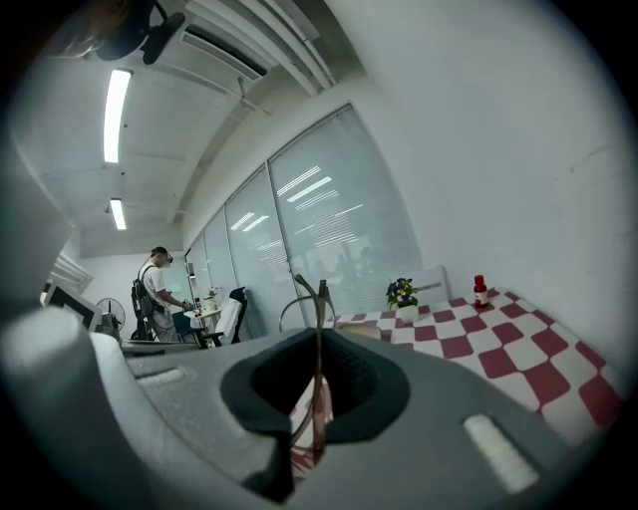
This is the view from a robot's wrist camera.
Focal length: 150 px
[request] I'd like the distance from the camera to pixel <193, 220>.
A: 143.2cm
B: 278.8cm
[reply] B
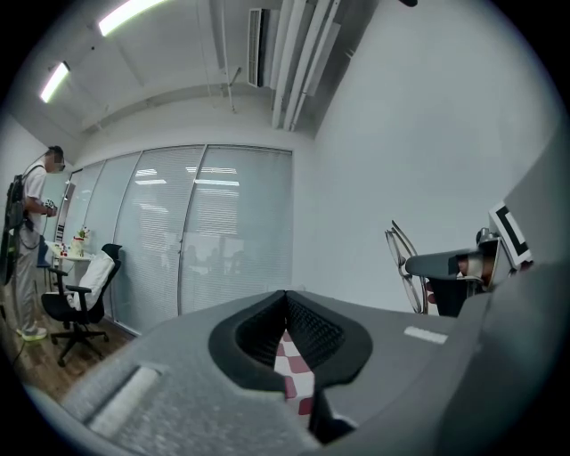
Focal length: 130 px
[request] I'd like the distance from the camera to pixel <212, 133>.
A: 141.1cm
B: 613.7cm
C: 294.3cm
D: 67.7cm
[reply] A
